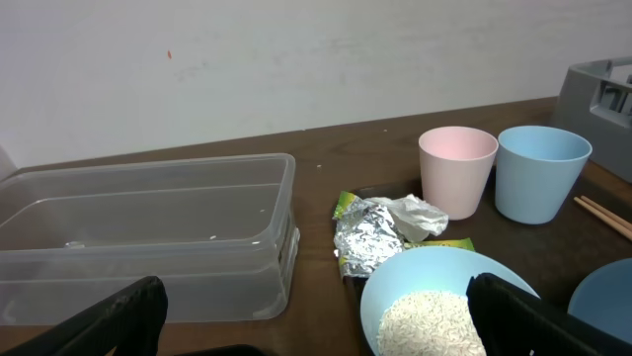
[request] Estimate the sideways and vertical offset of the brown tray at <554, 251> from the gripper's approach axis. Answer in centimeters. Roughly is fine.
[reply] The gripper should go 22 cm right and 12 cm down.
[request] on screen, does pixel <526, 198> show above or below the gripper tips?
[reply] Pixel <526, 198> appears above the gripper tips in the 2D image.
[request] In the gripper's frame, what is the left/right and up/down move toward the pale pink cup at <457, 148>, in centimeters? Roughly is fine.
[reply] Move 15 cm right and 5 cm down.
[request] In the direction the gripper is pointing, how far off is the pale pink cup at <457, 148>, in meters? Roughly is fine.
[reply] 0.26 m along the approach axis.
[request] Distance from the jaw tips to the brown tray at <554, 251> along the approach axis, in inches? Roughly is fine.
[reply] The brown tray at <554, 251>: 7 in.
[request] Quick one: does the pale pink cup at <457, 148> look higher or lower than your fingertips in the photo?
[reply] In the photo, the pale pink cup at <457, 148> appears higher than the fingertips.
